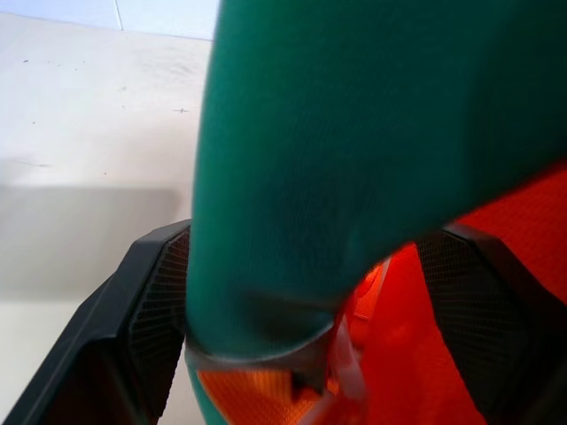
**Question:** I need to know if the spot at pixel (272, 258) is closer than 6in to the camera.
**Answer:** yep

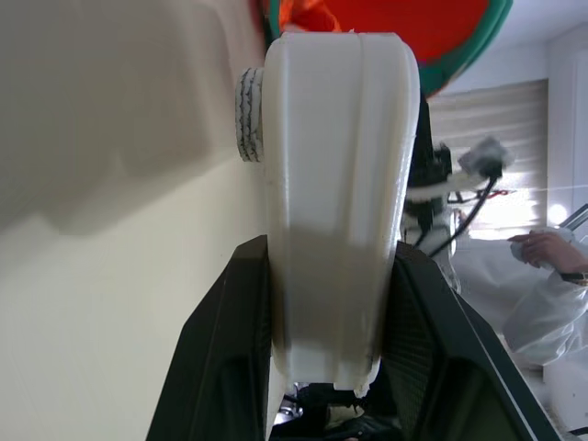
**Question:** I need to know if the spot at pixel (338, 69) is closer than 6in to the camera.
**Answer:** yep

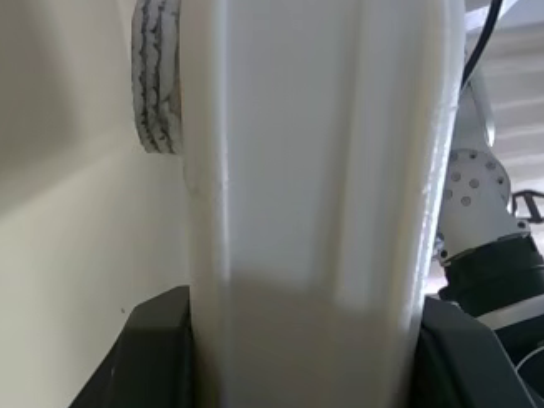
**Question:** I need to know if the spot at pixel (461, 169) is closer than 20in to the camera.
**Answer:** yep

